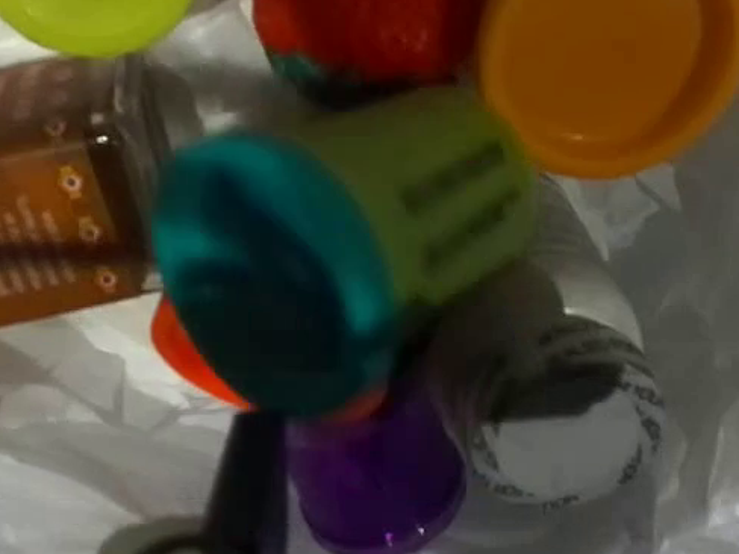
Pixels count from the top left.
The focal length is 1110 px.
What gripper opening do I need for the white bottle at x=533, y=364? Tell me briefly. That'd be about 4.3 cm.
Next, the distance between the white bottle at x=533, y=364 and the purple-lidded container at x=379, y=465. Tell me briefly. That's roughly 4.3 cm.
